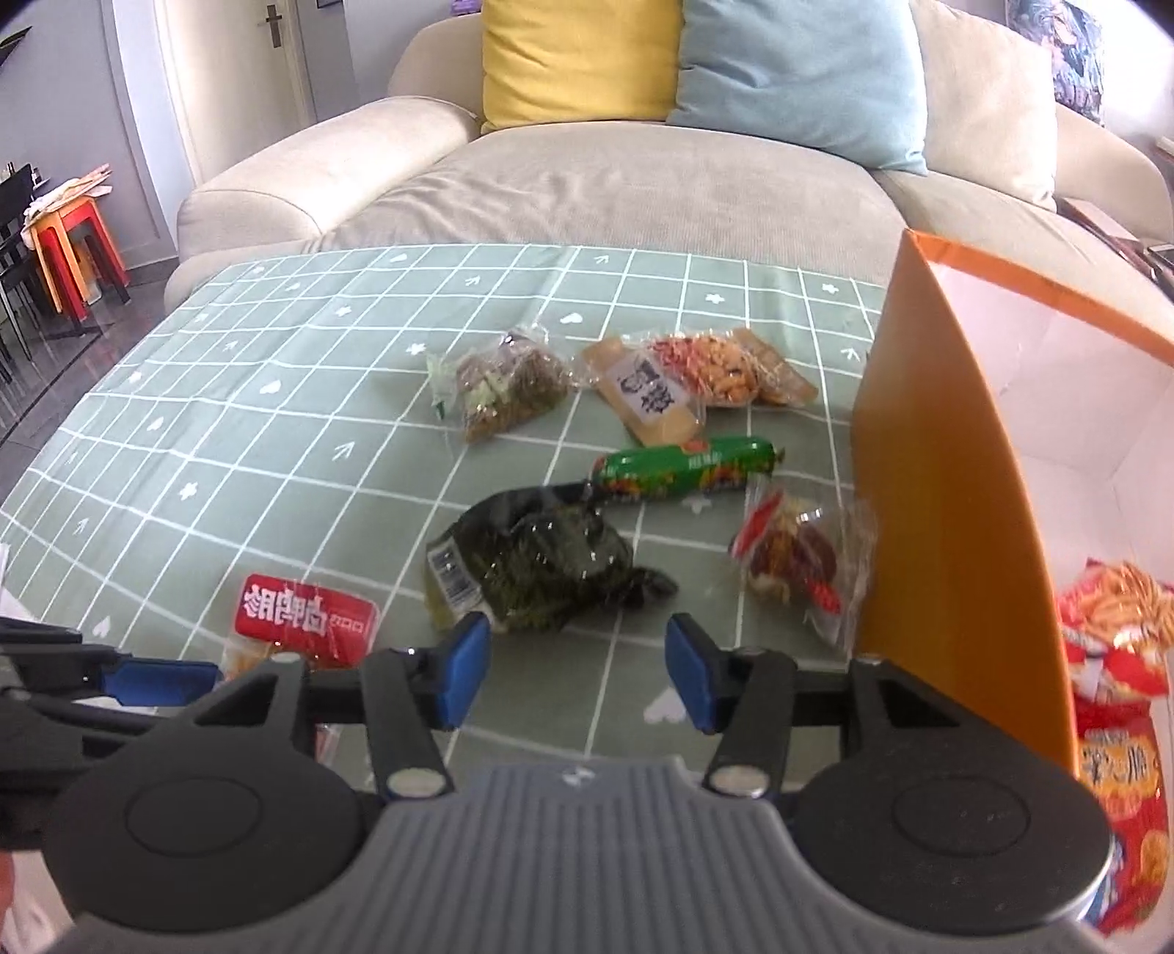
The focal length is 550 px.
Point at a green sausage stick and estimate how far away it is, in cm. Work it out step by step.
Location: (723, 461)
Endpoints: (684, 444), (690, 492)
Apparent size = sqrt((690 - 684)^2 + (492 - 444)^2) = 48 px
Actual size ≈ 2.2 cm
Depth = focal length * actual size / apparent size = 550 * 2.2 / 48 = 25.2 cm
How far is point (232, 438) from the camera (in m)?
0.301
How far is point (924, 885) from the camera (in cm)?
3.5
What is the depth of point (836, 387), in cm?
30.4
